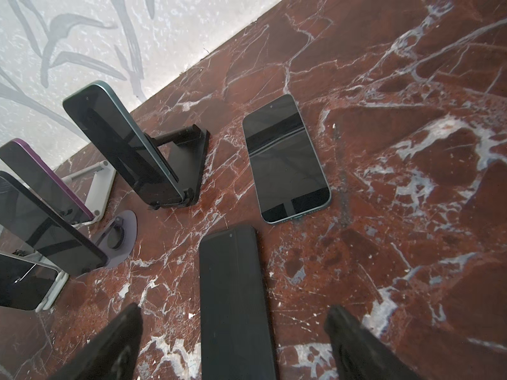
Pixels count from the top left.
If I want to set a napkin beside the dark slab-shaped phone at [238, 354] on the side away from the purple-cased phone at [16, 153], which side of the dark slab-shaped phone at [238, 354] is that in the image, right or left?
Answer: right
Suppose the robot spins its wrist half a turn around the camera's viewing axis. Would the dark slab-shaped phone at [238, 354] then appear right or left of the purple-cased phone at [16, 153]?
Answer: left
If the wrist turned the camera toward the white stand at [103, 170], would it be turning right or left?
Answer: left
